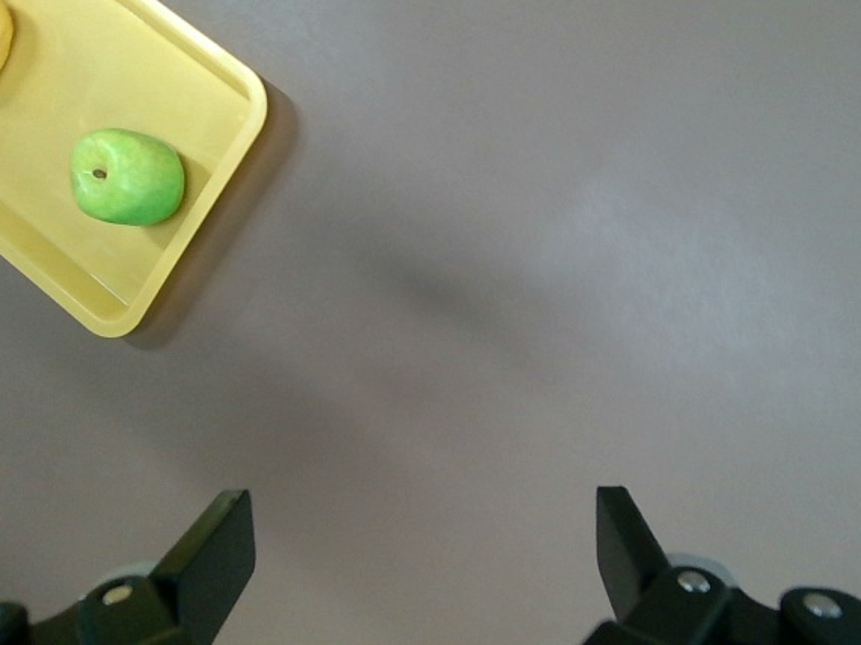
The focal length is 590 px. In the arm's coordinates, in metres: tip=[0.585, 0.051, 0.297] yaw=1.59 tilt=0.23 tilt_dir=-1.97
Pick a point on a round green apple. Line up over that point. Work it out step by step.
Round green apple: pixel (125, 174)
Spot straight below the gripper: (525, 351)
Offset right in the image ≈ -0.294 m
Offset up in the image ≈ 0.141 m
Image right, in the arm's axes = (cos(yaw), sin(yaw)) = (cos(1.59), sin(1.59)) = (-0.019, 1.000)
Image up, in the arm's axes = (-sin(yaw), cos(yaw)) = (-1.000, -0.019)
Move = offset right × image right + offset up × image up = -0.294 × (-0.019, 1.000) + 0.141 × (-1.000, -0.019) = (-0.135, -0.297) m
Goal = tip + move = (0.585, 0.051) + (-0.135, -0.297) = (0.450, -0.246) m
Length of the move = √((-0.135)² + (-0.297)²) = 0.326 m
Lined up before moving (within 0.02 m)? 0.326 ≥ 0.02, so no
